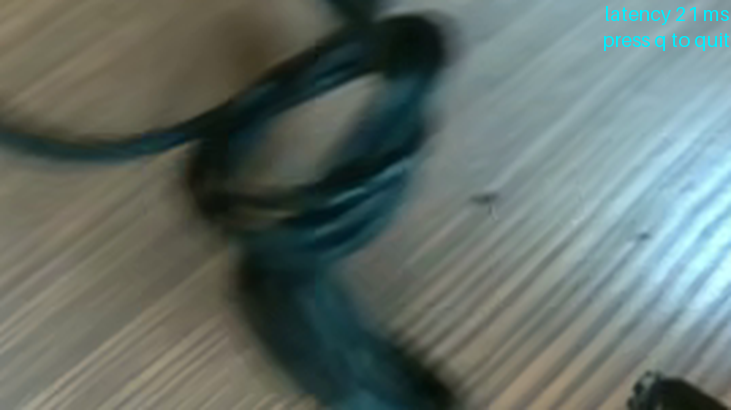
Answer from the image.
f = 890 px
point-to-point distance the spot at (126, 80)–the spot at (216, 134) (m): 0.028
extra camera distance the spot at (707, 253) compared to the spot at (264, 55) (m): 0.053
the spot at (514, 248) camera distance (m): 0.271
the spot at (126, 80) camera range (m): 0.230
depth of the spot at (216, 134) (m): 0.238
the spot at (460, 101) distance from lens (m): 0.264
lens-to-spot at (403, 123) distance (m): 0.231
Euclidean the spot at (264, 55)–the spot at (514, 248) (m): 0.095
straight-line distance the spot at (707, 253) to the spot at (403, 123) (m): 0.125
